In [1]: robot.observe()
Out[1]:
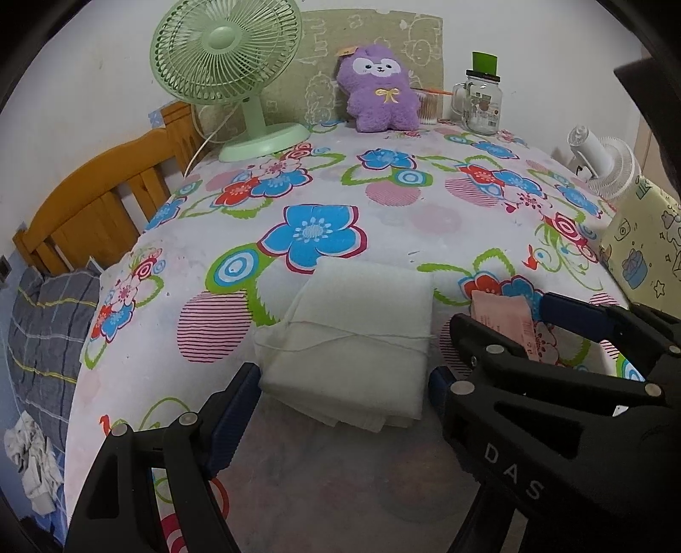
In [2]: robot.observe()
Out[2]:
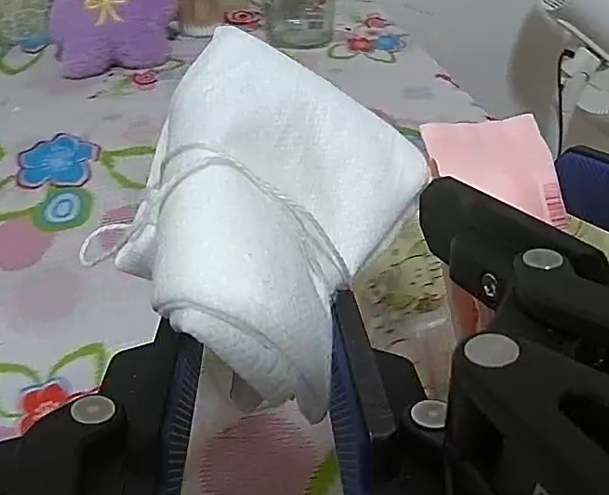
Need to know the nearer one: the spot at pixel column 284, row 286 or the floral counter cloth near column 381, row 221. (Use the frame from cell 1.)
the spot at pixel column 284, row 286

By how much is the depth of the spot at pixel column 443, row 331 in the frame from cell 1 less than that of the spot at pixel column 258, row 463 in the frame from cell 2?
135 millimeters

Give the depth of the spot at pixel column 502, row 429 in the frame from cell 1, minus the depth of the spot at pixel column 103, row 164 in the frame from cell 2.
-388 millimeters

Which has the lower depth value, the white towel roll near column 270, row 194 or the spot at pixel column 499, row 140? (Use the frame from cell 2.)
the white towel roll near column 270, row 194

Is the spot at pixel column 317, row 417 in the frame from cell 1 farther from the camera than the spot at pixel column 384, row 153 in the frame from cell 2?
no

